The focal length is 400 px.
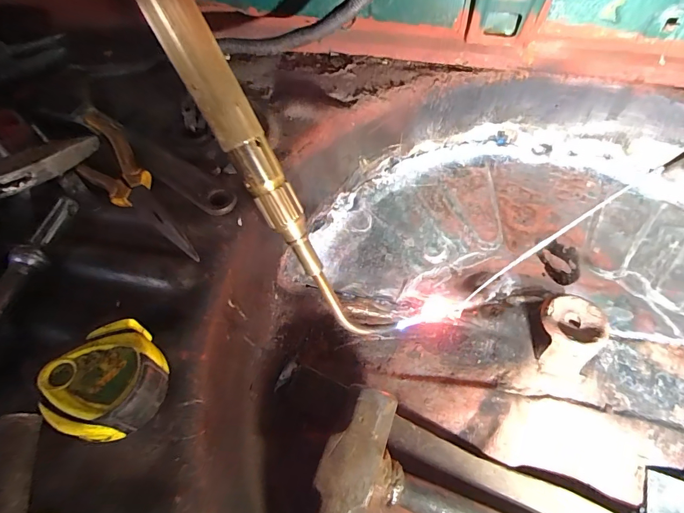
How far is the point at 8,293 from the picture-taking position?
0.29 metres

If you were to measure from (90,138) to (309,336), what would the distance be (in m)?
0.28

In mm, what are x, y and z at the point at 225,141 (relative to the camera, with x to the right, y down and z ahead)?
(-69, -68, 237)

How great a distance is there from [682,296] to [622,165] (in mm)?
175

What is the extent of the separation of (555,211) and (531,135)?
0.345 ft

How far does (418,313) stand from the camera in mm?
436

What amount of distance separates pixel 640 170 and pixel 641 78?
0.391ft

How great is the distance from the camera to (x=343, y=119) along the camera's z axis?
1.374ft

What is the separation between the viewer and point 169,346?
0.29 m

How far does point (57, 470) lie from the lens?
0.794ft

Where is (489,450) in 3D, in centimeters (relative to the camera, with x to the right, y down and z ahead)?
(13.0, 17.1, 34.7)

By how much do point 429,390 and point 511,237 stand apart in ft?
0.70

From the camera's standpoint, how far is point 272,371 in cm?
40.1

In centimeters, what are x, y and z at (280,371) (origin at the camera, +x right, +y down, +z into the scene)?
(-6.1, 11.7, 40.5)

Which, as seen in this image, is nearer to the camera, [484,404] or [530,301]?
[484,404]

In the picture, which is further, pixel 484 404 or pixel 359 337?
pixel 359 337

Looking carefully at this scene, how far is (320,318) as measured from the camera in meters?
0.45

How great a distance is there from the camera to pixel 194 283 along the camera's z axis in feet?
1.04

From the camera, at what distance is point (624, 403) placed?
36.2cm

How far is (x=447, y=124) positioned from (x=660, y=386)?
0.36m

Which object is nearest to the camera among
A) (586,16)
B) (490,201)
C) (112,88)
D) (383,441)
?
(383,441)

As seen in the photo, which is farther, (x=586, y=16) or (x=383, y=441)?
(x=586, y=16)

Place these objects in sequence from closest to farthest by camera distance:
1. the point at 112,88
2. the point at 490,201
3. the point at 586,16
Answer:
the point at 586,16, the point at 112,88, the point at 490,201
